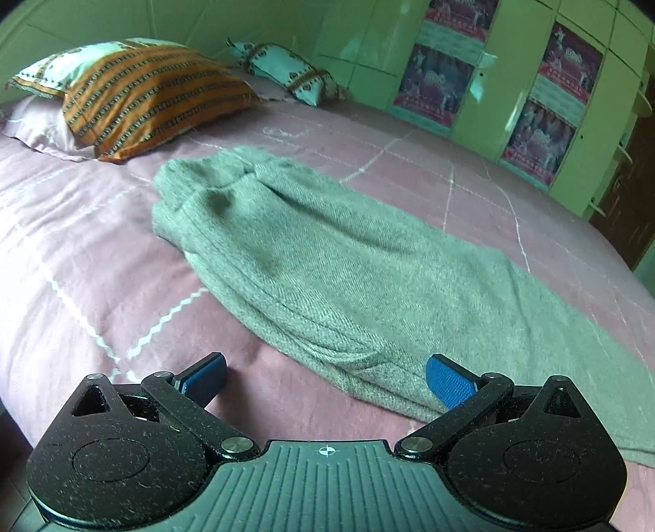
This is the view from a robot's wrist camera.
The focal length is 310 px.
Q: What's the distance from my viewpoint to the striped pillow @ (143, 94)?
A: approximately 0.324 meters
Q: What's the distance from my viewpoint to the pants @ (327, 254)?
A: approximately 0.231 meters
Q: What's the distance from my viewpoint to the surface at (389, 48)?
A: approximately 1.460 meters
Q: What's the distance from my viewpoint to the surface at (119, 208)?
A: approximately 0.219 meters
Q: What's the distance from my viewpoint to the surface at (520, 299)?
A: approximately 0.280 meters
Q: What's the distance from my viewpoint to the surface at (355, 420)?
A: approximately 0.146 meters
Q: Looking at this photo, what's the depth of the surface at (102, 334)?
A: approximately 0.135 meters
